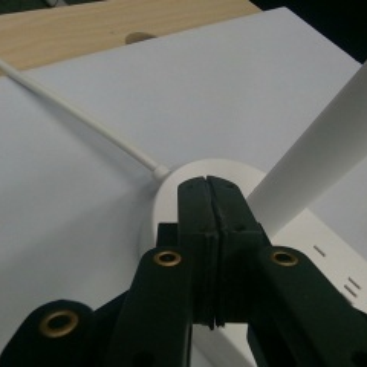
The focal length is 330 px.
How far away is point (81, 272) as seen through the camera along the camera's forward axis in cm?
16.6

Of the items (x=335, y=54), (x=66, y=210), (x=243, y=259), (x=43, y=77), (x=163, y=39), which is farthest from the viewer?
(x=335, y=54)

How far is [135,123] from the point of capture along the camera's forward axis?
243 mm

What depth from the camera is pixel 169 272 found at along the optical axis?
0.066 m

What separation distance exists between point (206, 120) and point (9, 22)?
0.205 metres

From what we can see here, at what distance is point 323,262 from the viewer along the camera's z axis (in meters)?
0.184

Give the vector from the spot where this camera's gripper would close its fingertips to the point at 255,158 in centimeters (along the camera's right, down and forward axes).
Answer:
(5.1, -2.7, 15.3)

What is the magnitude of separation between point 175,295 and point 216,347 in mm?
106

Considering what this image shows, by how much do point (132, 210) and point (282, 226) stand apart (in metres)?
0.088

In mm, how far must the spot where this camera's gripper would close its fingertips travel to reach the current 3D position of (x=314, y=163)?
44

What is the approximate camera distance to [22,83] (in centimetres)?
22.6

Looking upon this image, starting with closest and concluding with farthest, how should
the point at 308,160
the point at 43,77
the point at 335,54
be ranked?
the point at 308,160 → the point at 43,77 → the point at 335,54

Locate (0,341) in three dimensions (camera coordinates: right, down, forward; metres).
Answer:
(-0.078, 0.067, 0.137)

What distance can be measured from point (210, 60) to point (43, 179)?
21.6cm

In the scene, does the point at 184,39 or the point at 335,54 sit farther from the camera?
the point at 335,54

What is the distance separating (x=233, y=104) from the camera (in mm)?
298

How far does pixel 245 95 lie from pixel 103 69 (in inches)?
5.23

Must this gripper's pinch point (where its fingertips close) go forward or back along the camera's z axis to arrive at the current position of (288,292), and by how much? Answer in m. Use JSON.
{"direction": "back", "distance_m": 0.051}

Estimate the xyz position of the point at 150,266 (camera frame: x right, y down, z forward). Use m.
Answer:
(-0.007, 0.017, 0.068)

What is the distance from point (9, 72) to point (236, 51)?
0.765 ft

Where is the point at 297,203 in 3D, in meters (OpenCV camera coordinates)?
(0.048, 0.009, 0.140)

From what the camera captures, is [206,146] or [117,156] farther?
[206,146]

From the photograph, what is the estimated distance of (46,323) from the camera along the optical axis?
0.180ft

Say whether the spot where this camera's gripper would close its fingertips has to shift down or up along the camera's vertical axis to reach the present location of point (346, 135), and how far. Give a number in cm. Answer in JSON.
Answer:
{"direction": "up", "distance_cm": 2.2}

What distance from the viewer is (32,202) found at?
0.588 feet

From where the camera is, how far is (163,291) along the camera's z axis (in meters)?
0.061

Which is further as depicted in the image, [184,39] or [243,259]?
[184,39]
